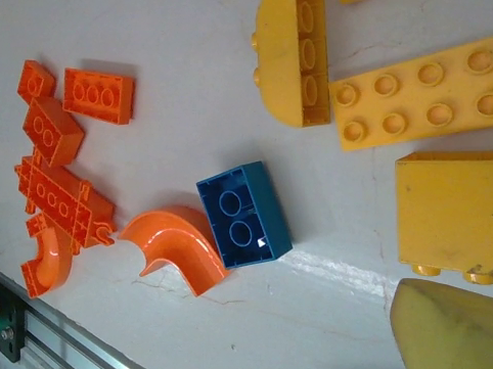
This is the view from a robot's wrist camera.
Q1. If the camera may only move in a straight line, which of the curved orange lego at [173, 234] or the yellow block at [288, 40] is the longer trip to bump?
A) the yellow block
B) the curved orange lego
A1. B)

Q2. If y increases upward from the bottom of the image, is the y of the yellow block at [288, 40] minus the y of the stray blue brick at [238, 198] positive or negative?
A) negative
B) positive
A2. B)

Q3. Listing them left to right as the camera sees them, which should I name first, the curved orange lego at [173, 234] or the yellow block at [288, 40]?
A) the yellow block
B) the curved orange lego
A3. B)

Q4. Which way should I push the yellow block at [288, 40] to get it farther from the curved orange lego at [173, 234]: left or right, from the camera's view?
A) left
B) right
A4. B)

